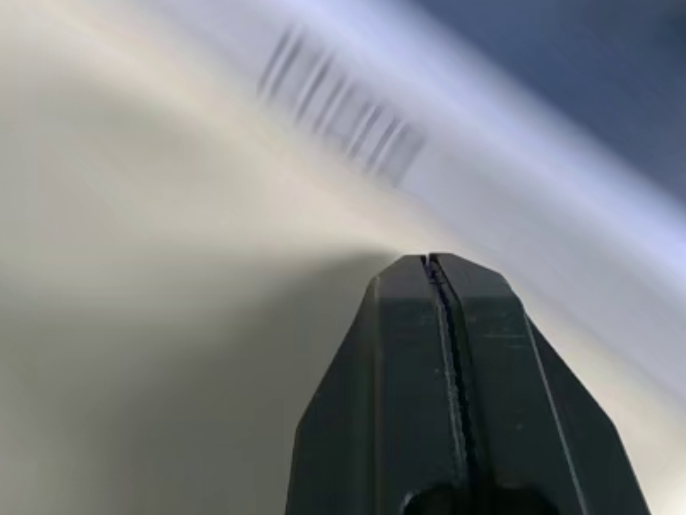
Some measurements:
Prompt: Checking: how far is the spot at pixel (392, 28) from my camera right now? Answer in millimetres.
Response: 103 mm.

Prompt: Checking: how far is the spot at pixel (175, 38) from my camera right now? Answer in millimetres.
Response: 111 mm.

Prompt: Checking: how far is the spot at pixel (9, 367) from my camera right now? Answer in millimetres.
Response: 88 mm.

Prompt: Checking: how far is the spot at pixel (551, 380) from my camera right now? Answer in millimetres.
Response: 66 mm.

